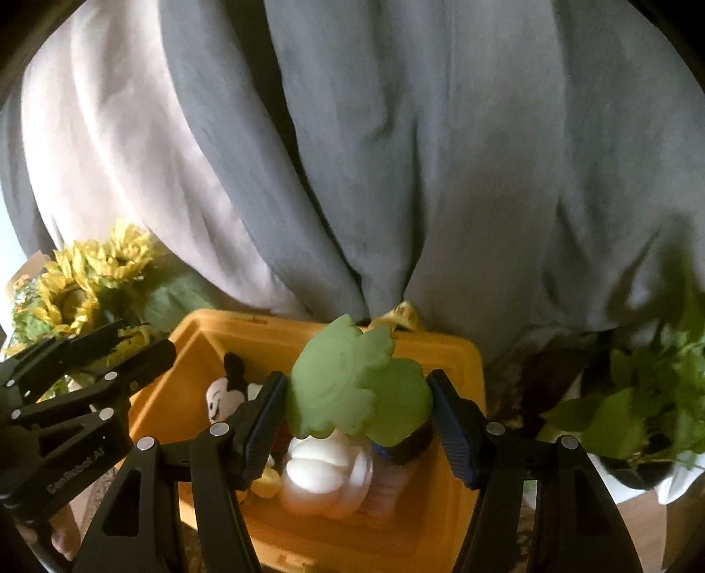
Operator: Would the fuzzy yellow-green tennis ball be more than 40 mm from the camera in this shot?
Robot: I can't find the fuzzy yellow-green tennis ball in this picture.
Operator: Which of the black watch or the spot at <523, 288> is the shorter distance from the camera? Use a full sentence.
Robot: There isn't a black watch in this view.
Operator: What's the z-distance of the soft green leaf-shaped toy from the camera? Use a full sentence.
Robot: The z-distance from the camera to the soft green leaf-shaped toy is 91 mm.
